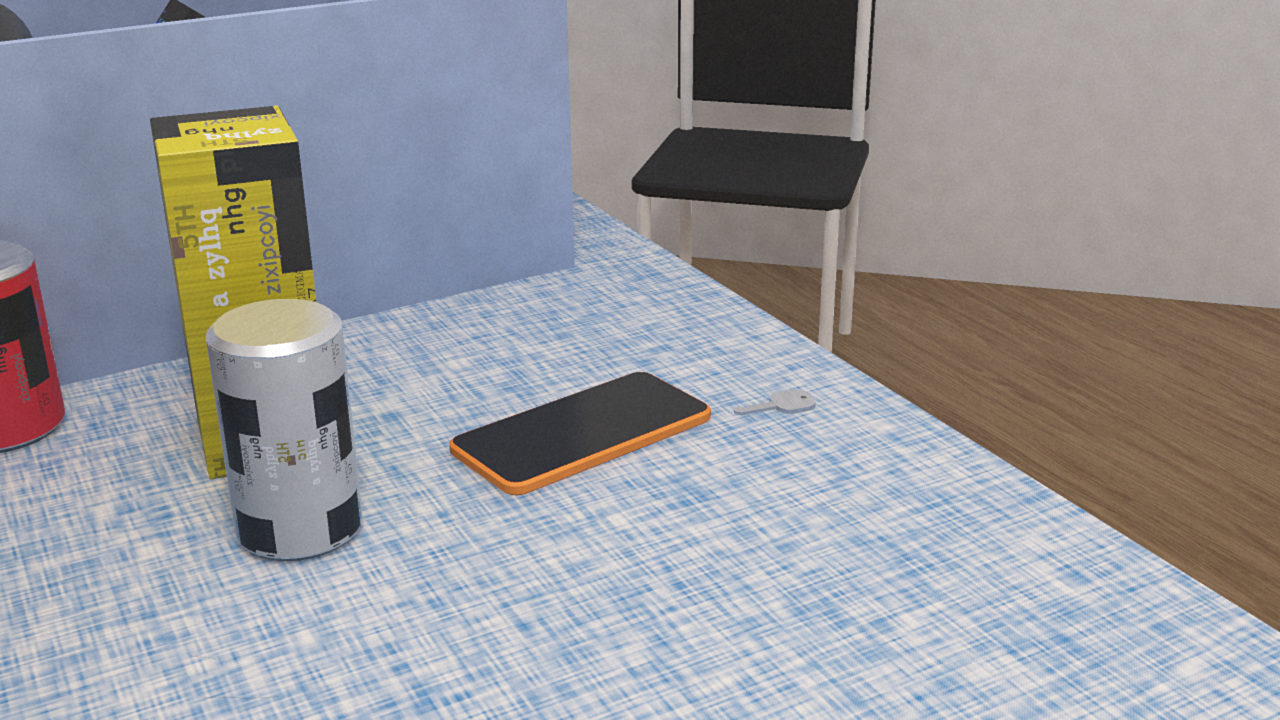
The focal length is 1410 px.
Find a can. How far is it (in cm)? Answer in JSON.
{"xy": [286, 427], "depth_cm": 69.1}
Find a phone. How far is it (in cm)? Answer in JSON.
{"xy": [578, 432], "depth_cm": 83.4}
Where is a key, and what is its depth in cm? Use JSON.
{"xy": [782, 403], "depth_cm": 87.8}
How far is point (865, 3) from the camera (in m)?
2.935
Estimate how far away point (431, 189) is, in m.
1.005
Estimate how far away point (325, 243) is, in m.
0.976
